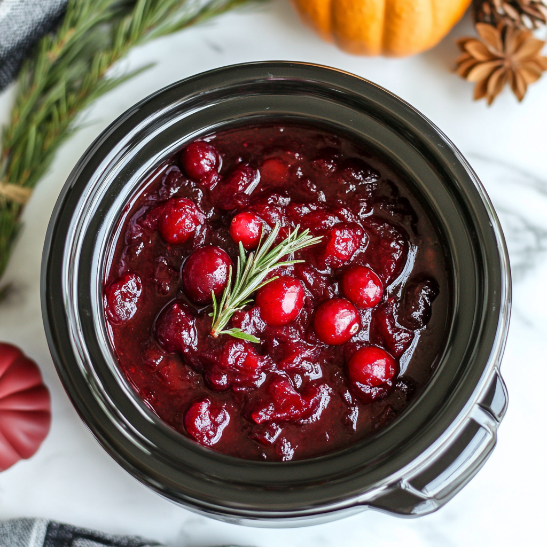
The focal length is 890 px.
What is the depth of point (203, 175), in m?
0.364
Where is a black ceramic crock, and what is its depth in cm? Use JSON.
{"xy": [337, 476], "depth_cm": 34.5}
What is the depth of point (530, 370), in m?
0.412
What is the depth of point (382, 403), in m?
0.354
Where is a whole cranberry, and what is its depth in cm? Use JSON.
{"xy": [205, 273], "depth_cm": 34.9}
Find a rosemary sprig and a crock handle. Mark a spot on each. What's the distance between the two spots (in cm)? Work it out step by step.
Rosemary sprig: pixel (255, 277), depth ~ 34.7 cm
Crock handle: pixel (450, 460), depth ~ 34.8 cm
Offset in the image plane ~ 10.4 cm
Depth offset = 34.8 - 34.7 = 0.1 cm
Distance = sqrt(offset in the image plane**2 + depth offset**2) = sqrt(10.4**2 + 0.1**2) = 10.4 cm
